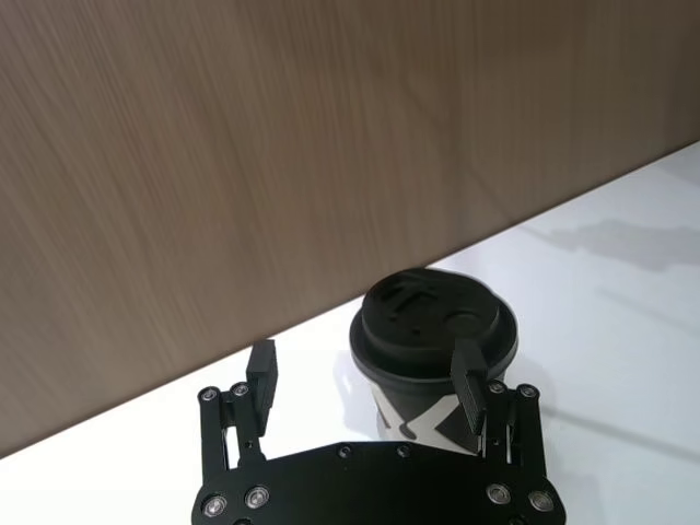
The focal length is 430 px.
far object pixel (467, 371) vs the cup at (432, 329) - the cup at (432, 329)
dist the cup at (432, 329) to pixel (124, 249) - 0.24 metres
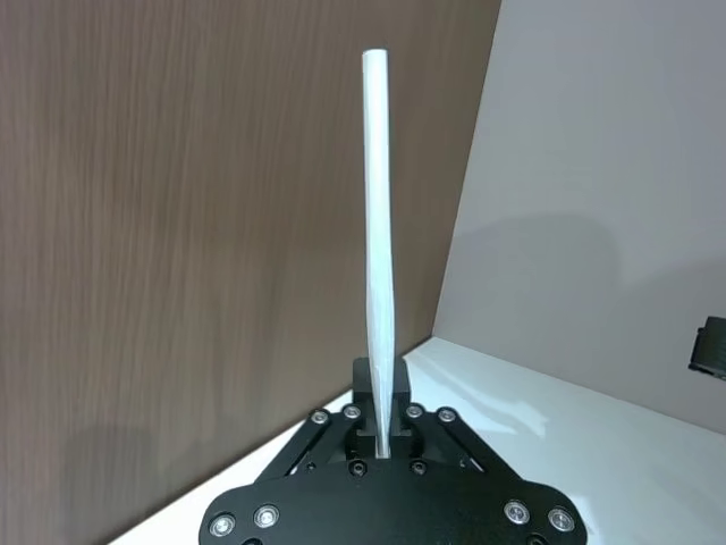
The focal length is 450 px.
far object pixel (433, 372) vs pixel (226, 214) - pixel (433, 372)
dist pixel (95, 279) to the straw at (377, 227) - 0.17 metres
